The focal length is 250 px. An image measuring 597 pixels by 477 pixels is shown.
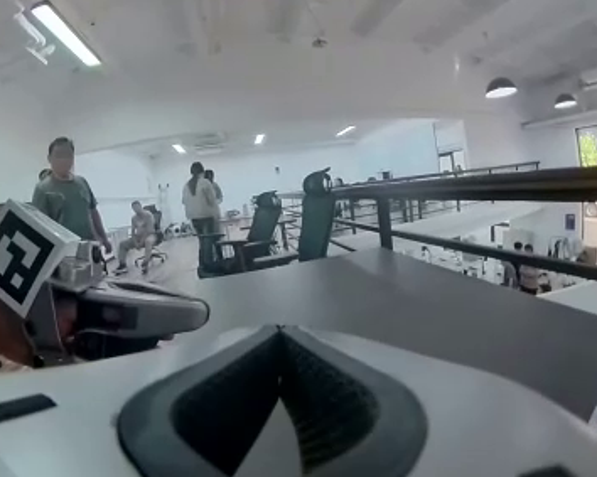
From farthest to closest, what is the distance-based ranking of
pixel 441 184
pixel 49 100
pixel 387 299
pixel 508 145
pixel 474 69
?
1. pixel 508 145
2. pixel 474 69
3. pixel 49 100
4. pixel 441 184
5. pixel 387 299

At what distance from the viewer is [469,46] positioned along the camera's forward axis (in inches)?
150.14

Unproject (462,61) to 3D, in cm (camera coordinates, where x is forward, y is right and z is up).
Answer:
(420.1, 363.8, 366.4)

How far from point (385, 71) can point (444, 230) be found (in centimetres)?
303.1

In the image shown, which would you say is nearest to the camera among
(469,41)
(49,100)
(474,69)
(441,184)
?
(441,184)

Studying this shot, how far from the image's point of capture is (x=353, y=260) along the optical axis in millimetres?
1013

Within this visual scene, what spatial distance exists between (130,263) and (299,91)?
4.521m

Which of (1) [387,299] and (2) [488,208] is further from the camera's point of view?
(2) [488,208]

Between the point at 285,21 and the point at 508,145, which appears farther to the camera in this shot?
the point at 508,145

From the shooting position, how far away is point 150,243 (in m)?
4.277

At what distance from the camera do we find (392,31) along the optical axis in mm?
3454

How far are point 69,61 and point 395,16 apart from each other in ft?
16.235

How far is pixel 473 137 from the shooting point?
4.704 m

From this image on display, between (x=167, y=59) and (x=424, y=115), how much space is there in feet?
15.427

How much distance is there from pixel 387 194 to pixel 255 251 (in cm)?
111.1

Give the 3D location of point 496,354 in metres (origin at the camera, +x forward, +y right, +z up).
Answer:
(0.361, 0.331, -0.203)

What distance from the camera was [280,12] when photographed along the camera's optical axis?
2726 mm

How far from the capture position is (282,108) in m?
3.672

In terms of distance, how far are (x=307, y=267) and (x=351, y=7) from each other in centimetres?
404.3

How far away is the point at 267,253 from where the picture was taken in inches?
73.62

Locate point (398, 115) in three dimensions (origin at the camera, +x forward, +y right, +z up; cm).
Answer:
(432.0, 193.4, 227.4)

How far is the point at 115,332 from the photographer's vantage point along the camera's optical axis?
0.559 ft

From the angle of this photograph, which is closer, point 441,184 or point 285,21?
point 441,184
